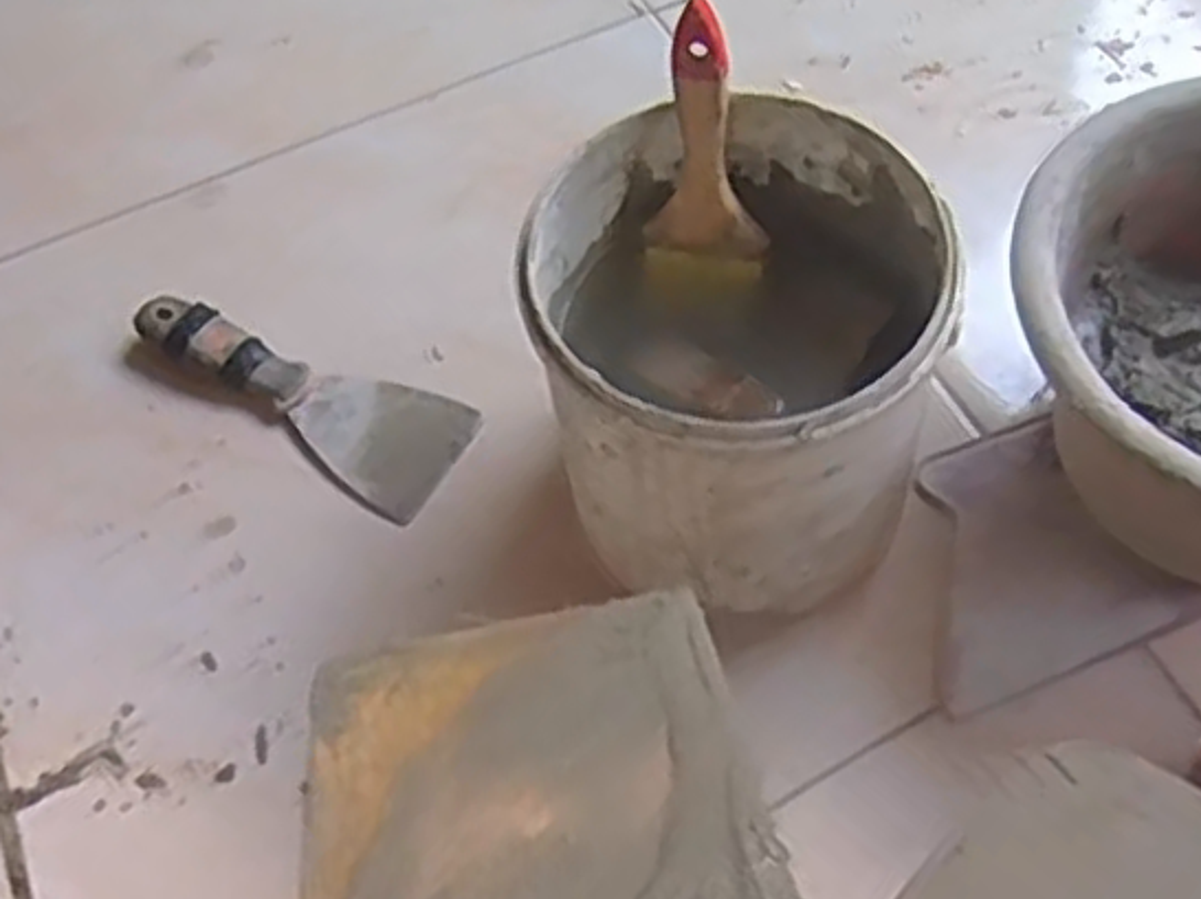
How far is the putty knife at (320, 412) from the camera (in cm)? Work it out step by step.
Edge pixels: (133, 319), (465, 452)
Physical size across the line of sight ≈ 19.4 cm
Size in pixels = √((465 − 133)² + (452 − 319)²) = 358 px
Focal length ≈ 1290 px
Distance = focal length × physical size / size in pixels = 1290 × 19.4 / 358 = 69.9 cm
